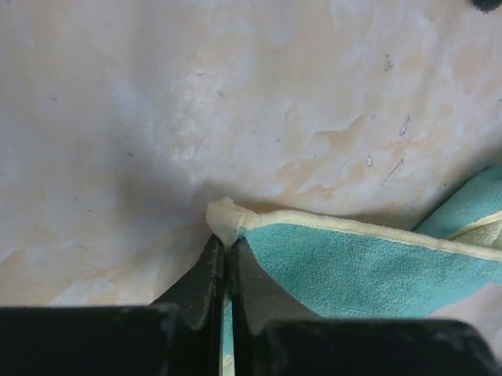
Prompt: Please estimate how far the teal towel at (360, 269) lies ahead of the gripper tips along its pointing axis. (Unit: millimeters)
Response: 7 millimeters

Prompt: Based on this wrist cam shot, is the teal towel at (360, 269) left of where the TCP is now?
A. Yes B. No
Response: B

